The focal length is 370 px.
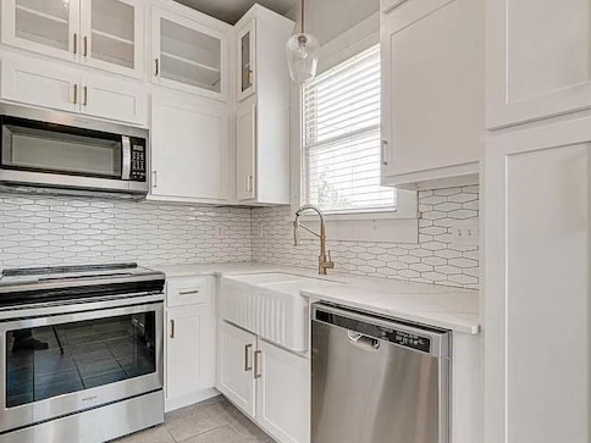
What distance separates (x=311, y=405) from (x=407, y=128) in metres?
1.33

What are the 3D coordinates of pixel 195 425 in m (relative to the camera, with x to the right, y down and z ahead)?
(-0.63, 1.30, 2.36)

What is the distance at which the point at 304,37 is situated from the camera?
66.7 inches

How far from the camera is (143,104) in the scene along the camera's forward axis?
264 centimetres

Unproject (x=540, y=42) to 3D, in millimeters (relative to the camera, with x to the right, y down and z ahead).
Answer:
(648, -474, 977)

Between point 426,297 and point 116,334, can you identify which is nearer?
point 426,297

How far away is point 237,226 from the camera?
3447 mm

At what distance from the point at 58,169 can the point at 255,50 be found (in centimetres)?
155

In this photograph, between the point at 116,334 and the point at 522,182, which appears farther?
the point at 116,334

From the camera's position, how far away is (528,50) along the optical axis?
100 centimetres

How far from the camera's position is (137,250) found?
116 inches

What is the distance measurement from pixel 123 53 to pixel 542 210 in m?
2.65

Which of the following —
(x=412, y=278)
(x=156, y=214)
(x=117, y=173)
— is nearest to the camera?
(x=412, y=278)

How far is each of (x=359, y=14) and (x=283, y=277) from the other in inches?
70.0

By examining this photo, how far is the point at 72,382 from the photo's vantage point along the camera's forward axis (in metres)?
2.11

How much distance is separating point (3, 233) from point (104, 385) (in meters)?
1.17

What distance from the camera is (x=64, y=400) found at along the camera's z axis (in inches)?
81.1

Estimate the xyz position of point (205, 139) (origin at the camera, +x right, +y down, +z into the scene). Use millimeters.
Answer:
(-683, -624, 2925)

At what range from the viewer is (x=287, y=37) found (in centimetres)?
295

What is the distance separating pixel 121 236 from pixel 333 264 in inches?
63.7

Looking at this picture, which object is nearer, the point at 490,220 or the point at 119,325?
the point at 490,220

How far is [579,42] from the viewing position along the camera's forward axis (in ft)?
2.96

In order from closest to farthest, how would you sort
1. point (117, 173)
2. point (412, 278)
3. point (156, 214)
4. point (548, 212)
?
point (548, 212), point (412, 278), point (117, 173), point (156, 214)
